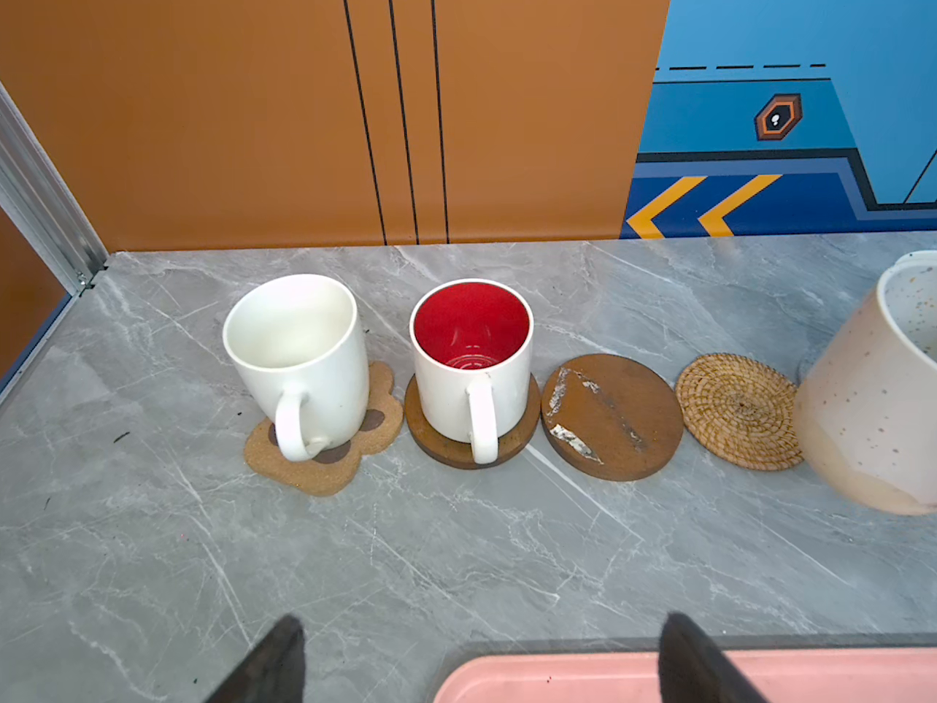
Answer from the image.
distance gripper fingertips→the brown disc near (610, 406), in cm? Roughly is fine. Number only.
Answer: 31
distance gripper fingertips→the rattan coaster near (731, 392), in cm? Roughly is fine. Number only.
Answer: 37
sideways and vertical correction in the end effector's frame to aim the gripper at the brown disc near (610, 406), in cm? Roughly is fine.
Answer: 10 right, 11 down
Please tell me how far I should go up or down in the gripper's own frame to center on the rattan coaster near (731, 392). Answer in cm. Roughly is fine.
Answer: 11 down
